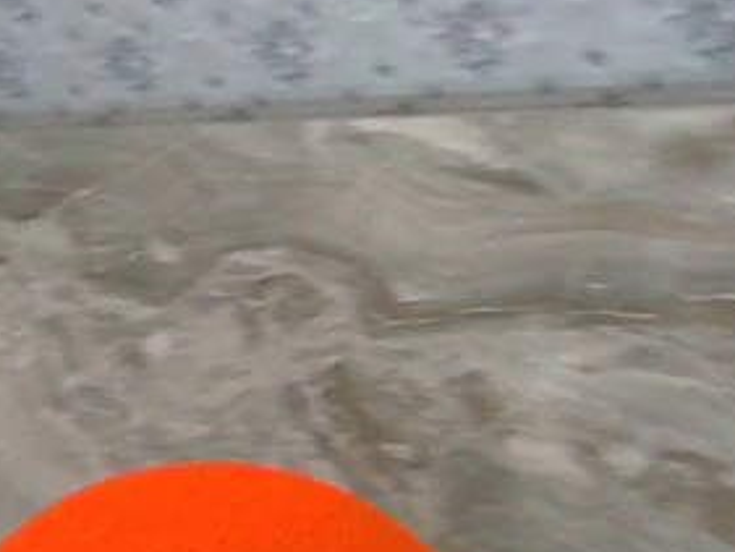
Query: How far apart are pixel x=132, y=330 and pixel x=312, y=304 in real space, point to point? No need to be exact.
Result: About 4 inches
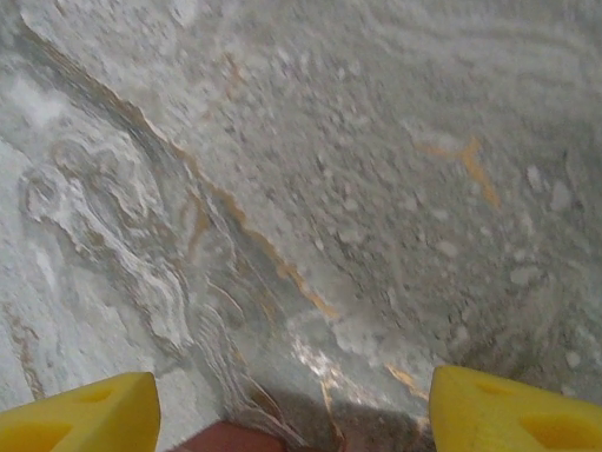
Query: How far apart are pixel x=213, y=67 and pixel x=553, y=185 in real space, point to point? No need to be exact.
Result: About 4 inches
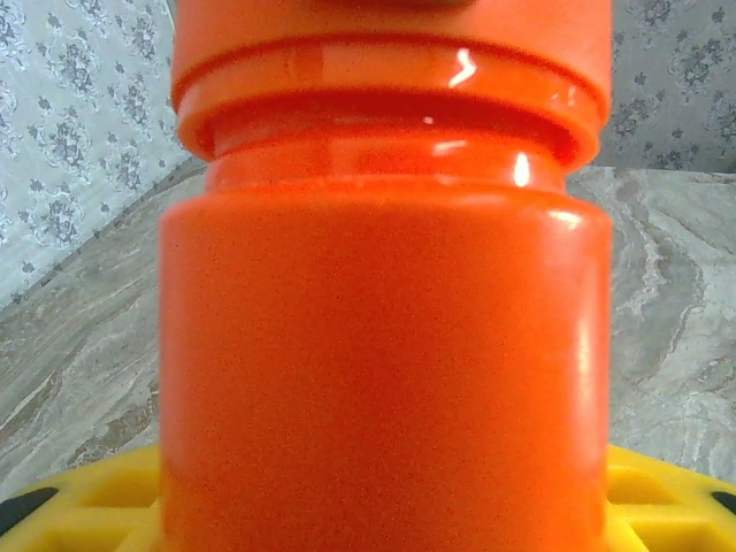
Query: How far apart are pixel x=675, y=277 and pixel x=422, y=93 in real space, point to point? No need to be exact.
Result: About 17 inches
